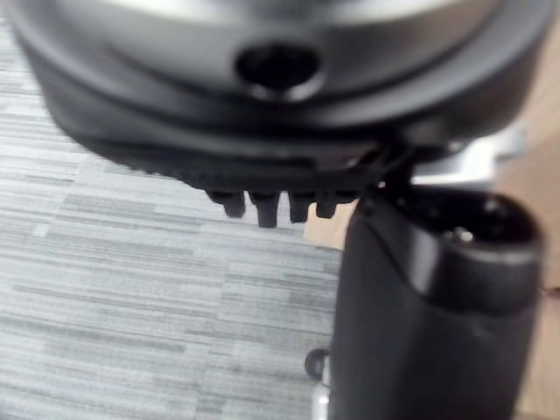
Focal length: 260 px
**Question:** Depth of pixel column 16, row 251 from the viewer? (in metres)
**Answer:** Roughly 0.61 metres.

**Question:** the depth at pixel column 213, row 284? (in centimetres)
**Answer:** Roughly 59 centimetres.

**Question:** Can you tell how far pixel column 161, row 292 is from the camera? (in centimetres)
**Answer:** Roughly 58 centimetres.

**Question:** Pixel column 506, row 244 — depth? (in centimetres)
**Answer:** Roughly 5 centimetres.

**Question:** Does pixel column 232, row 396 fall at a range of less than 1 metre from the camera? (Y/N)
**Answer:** Y.

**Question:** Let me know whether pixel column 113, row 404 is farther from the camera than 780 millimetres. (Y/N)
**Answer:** N.

